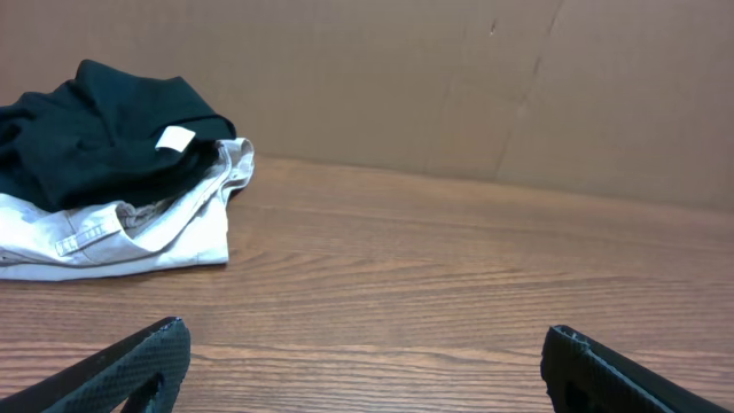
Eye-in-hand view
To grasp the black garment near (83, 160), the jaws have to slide left.
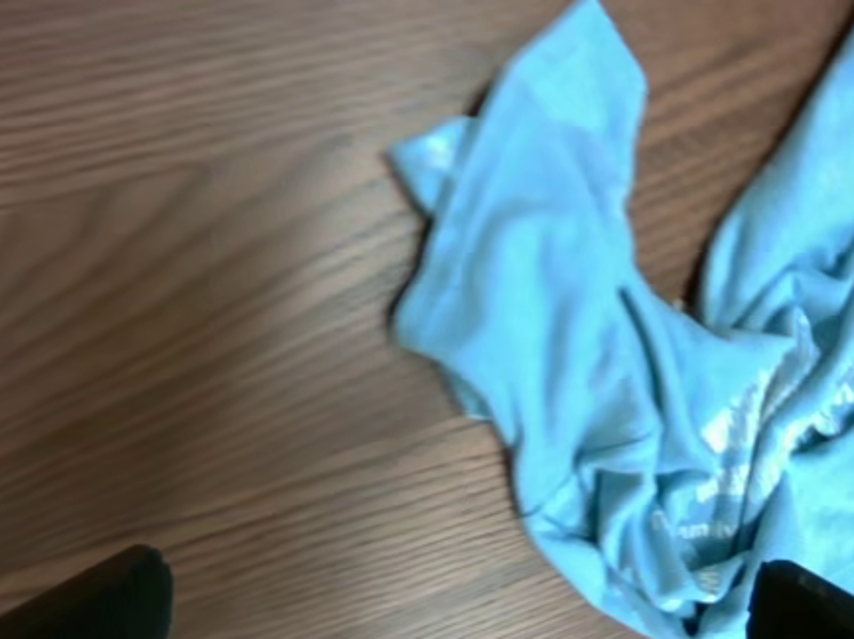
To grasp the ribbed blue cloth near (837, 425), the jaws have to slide right.
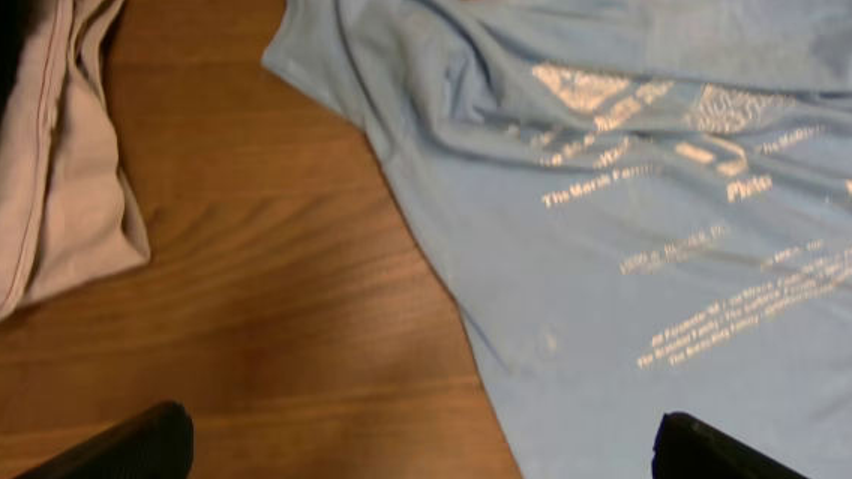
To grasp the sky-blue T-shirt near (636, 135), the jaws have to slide right.
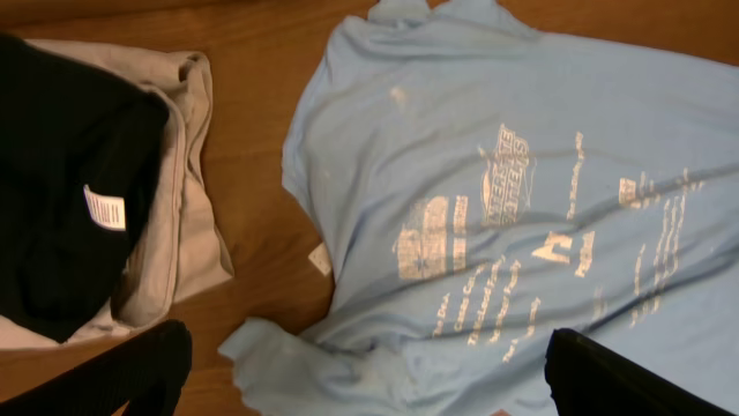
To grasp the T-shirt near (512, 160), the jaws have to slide right.
